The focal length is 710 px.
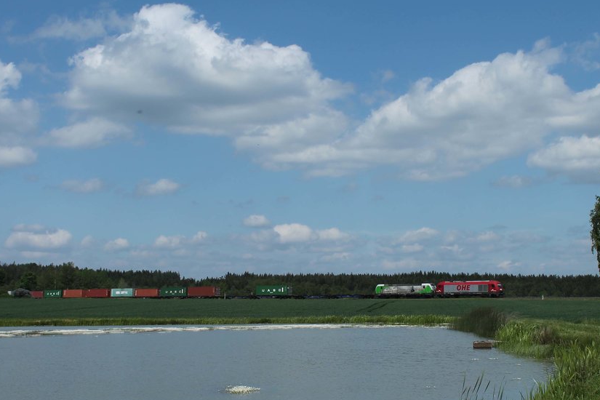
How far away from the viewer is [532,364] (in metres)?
33.0

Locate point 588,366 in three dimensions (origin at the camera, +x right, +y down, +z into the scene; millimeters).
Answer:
(9438, 5471, 22900)

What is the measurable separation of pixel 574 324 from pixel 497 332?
229 inches

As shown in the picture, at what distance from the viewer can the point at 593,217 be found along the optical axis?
48576 mm

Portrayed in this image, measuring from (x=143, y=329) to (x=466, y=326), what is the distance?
1293 inches

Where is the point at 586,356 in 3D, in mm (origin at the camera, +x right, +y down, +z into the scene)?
(10506, 5721, 25638)

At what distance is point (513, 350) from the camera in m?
40.4

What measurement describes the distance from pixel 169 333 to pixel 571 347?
4249cm

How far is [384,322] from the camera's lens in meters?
79.1

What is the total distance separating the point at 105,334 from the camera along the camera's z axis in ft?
212

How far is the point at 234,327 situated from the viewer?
2938 inches

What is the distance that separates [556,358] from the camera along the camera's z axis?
1284 inches

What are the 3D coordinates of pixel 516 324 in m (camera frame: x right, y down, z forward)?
(15.01, 8.64, 48.60)

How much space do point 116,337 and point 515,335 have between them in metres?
33.6

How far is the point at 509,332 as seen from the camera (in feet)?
155

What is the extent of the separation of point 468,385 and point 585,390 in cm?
795

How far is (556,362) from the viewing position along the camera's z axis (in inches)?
1175
